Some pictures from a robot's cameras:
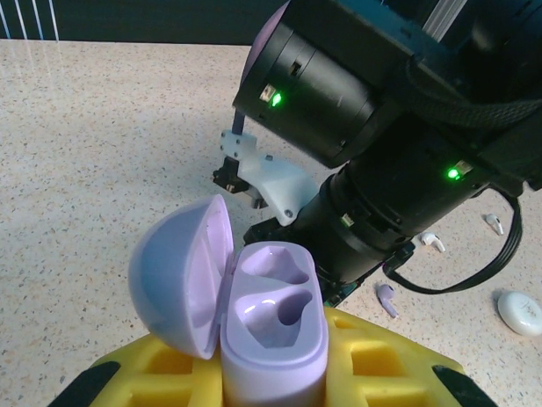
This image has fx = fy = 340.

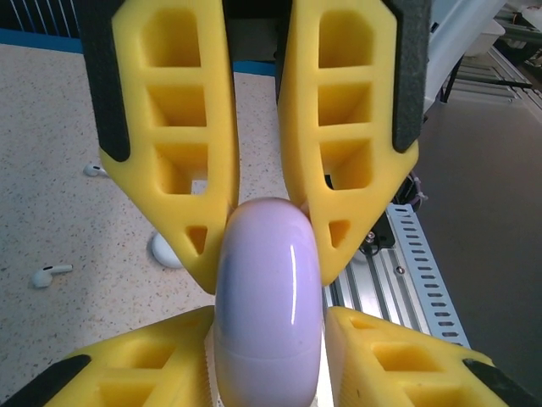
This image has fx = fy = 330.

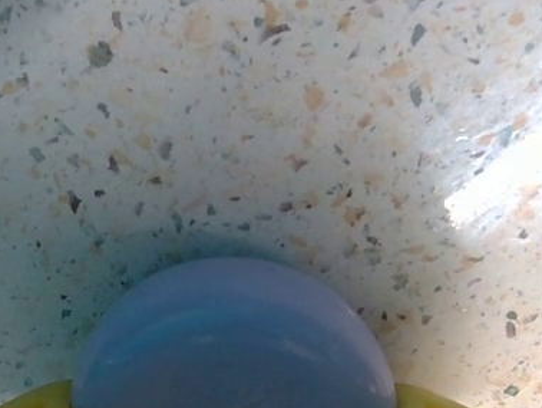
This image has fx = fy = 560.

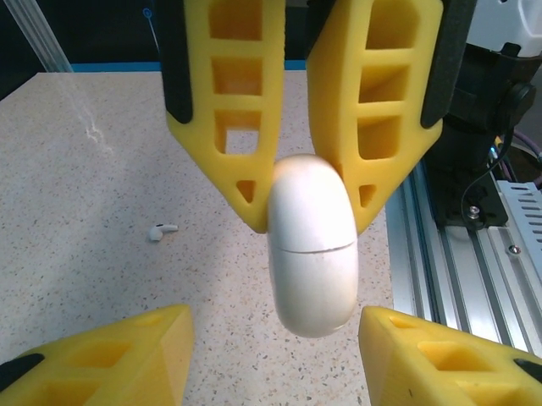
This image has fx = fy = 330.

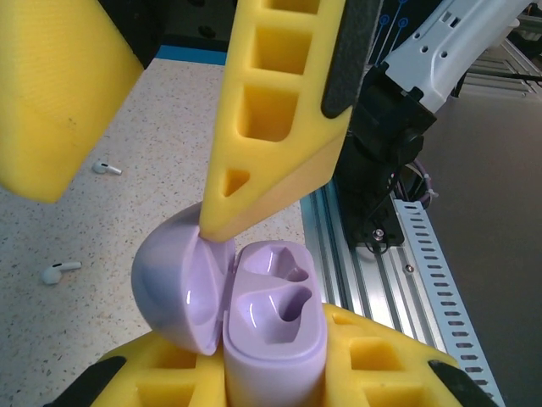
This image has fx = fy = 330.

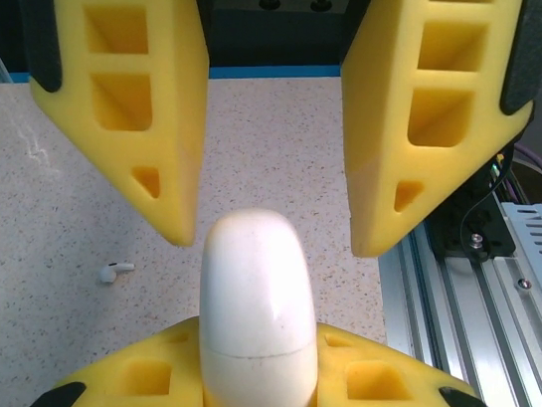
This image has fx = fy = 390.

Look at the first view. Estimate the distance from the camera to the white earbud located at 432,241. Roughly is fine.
About 42 cm
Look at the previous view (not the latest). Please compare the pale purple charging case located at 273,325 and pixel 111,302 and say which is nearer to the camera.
The pale purple charging case located at 273,325
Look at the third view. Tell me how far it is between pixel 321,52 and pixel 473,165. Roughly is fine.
About 3 cm
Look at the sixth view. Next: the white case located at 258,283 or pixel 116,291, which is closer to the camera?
The white case located at 258,283
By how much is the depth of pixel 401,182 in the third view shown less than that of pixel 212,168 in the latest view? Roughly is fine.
39 cm
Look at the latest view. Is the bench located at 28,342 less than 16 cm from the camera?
No
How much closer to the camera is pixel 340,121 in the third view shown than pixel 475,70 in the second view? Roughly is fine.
69 cm
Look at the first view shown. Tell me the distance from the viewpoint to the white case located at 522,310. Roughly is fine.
About 37 cm
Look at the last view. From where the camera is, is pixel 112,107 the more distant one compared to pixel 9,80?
No
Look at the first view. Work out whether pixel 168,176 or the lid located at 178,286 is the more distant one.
Pixel 168,176
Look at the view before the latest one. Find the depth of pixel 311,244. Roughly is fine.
About 38 cm
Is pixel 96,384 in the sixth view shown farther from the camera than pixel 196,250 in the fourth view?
No
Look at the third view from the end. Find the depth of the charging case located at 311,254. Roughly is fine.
About 7 cm
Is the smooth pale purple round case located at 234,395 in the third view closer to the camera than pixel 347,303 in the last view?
Yes
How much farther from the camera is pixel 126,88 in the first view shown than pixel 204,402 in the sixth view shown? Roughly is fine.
39 cm
